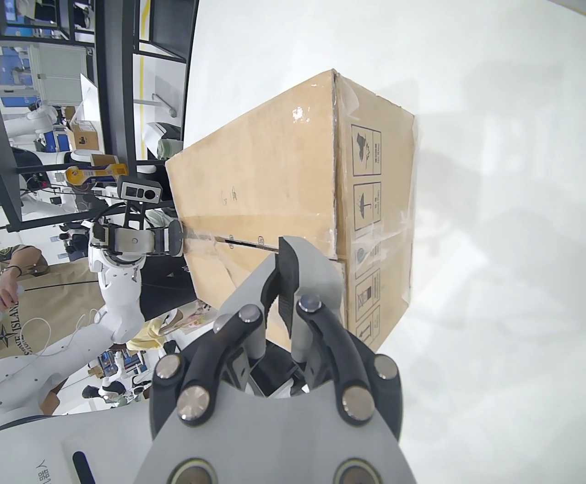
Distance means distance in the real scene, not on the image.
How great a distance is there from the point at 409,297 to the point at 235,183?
26.8 cm

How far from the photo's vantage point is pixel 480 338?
0.25 meters

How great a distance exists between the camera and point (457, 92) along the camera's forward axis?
0.689 feet

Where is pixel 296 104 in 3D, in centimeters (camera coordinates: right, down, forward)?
(0.5, -9.2, 15.0)

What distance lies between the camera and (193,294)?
1.05m

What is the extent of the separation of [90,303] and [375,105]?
3.532 ft

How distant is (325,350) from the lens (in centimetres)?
6.9

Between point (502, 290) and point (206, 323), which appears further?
point (206, 323)

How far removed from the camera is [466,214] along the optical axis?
232mm

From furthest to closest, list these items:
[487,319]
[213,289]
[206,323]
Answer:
[206,323] > [213,289] > [487,319]

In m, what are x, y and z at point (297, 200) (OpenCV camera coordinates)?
(0.007, -0.028, 0.172)

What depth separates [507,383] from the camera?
0.767 feet

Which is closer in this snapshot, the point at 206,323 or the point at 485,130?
the point at 485,130

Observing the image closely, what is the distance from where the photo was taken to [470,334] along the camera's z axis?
0.25 metres

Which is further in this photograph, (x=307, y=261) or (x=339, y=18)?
(x=339, y=18)

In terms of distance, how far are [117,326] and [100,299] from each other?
1.275 feet

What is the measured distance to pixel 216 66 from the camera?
1.390 feet

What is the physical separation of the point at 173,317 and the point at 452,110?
4.612ft

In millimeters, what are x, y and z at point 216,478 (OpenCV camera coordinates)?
(-16, 53, 45)

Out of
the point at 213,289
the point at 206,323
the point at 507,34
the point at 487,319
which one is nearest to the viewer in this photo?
the point at 507,34

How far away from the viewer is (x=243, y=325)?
0.08m

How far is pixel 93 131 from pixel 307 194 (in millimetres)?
2062

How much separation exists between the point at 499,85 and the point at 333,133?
19.2 cm
